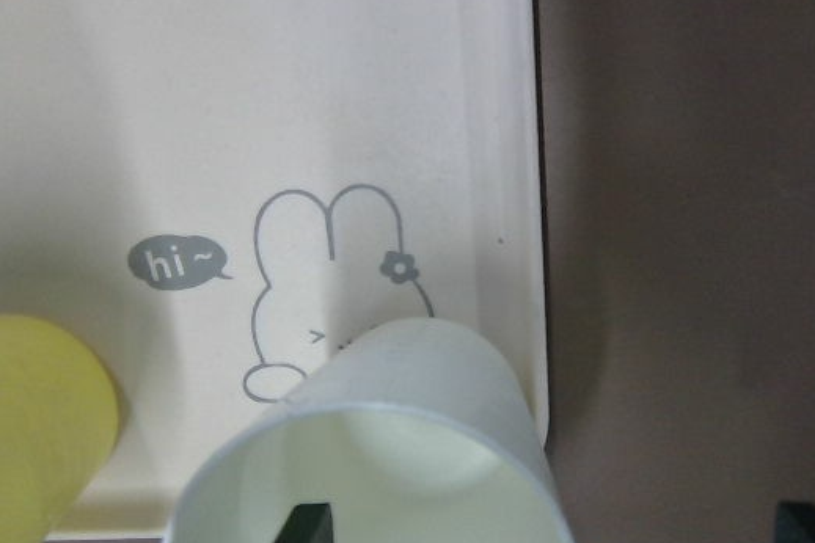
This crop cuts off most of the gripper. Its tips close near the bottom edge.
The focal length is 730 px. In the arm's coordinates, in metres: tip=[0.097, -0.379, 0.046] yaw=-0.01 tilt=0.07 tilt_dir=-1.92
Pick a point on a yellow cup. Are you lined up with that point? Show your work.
Yellow cup: pixel (55, 388)
Where the gripper would land: (561, 518)
Offset right in the picture ≈ -0.127 m
Offset up in the picture ≈ 0.022 m
Picture right, in the arm's axes = (cos(yaw), sin(yaw)) = (cos(-0.01), sin(-0.01)) = (1.000, -0.010)
Picture up, in the arm's axes = (-sin(yaw), cos(yaw)) = (0.010, 1.000)
Move = offset right × picture right + offset up × picture up = -0.127 × (1.000, -0.010) + 0.022 × (0.010, 1.000) = (-0.127, 0.023) m
Target = tip + move = (0.097, -0.379) + (-0.127, 0.023) = (-0.030, -0.356) m
Distance to move = √((-0.127)² + 0.023²) = 0.129 m
Lined up (within 0.02 m)? 0.129 ≥ 0.02, so no
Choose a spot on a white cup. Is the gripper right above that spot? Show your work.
White cup: pixel (412, 433)
Where the gripper would land: (561, 518)
Offset right in the picture ≈ -0.042 m
Offset up in the picture ≈ -0.004 m
Picture right, in the arm's axes = (cos(yaw), sin(yaw)) = (cos(-0.01), sin(-0.01)) = (1.000, -0.010)
Picture up, in the arm's axes = (-sin(yaw), cos(yaw)) = (0.010, 1.000)
Move = offset right × picture right + offset up × picture up = -0.042 × (1.000, -0.010) + (-0.004) × (0.010, 1.000) = (-0.042, -0.004) m
Target = tip + move = (0.097, -0.379) + (-0.042, -0.004) = (0.055, -0.383) m
Distance to move = √((-0.042)² + (-0.004)²) = 0.042 m
Lined up (within 0.02 m)? 0.042 ≥ 0.02, so no
